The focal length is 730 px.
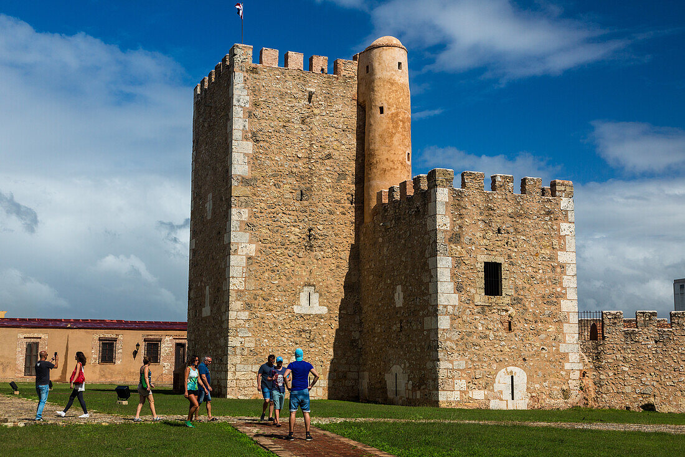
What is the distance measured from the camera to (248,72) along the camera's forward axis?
24703 mm

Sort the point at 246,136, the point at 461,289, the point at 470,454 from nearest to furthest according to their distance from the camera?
1. the point at 470,454
2. the point at 461,289
3. the point at 246,136

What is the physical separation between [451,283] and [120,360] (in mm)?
25121

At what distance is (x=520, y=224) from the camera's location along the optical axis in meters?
21.7

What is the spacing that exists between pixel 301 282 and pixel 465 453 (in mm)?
13464

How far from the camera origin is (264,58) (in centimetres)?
2503

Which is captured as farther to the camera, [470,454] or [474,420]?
[474,420]

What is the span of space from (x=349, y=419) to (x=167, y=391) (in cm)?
1382

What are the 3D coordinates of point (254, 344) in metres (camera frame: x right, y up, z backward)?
(-2.80, -3.68, -23.08)

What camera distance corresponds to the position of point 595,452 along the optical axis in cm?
1146

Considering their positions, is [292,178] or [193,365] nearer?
[193,365]

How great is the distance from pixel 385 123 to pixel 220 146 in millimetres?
5816

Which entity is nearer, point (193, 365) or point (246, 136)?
point (193, 365)

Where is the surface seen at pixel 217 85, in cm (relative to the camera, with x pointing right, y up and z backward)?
(-452, 519, -2631)

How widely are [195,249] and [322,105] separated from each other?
7.33m

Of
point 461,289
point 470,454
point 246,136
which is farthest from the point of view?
point 246,136

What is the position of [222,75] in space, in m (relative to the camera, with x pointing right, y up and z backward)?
(-4.30, 5.45, -25.94)

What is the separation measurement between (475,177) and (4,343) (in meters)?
28.7

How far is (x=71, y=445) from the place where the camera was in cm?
1145

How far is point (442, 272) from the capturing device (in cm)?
2038

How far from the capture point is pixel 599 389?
21.8 meters

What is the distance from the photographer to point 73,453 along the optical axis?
10703mm

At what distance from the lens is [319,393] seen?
23969mm
